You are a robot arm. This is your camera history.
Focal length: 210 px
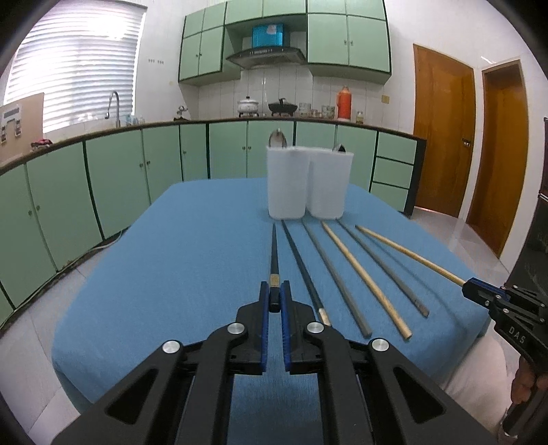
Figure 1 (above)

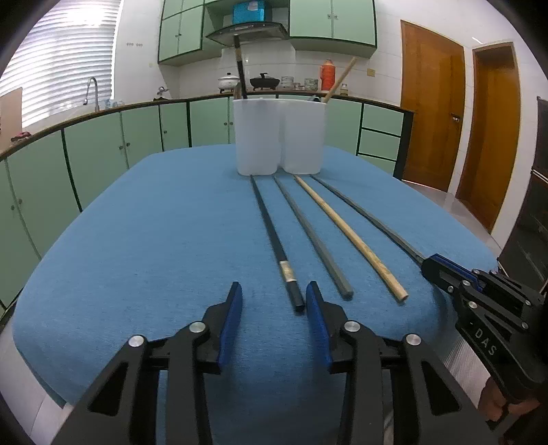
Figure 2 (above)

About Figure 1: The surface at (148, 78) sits 144.7 cm from the camera.
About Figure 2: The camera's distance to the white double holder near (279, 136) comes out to 30.4 cm.
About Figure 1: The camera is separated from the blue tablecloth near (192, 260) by 24.5 cm.
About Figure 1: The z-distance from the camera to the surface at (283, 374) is 12.8 cm.
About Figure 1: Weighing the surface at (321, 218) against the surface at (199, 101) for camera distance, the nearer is the surface at (321, 218).
